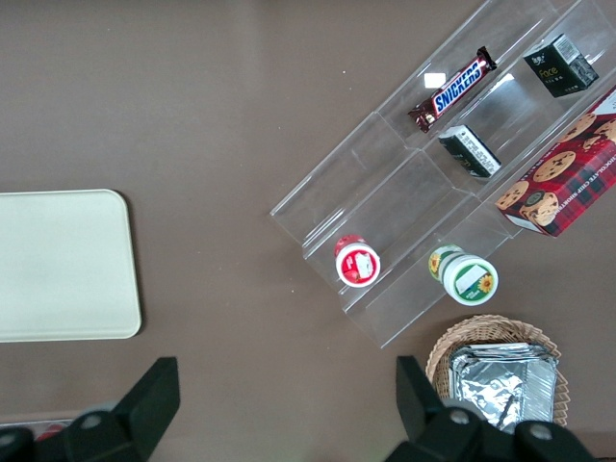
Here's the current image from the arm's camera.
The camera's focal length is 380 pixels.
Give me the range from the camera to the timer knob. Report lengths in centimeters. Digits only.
not found

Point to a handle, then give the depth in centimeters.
handle not visible

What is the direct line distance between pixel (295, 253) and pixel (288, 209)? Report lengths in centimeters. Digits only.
7.4

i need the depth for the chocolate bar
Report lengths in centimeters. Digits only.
48.7

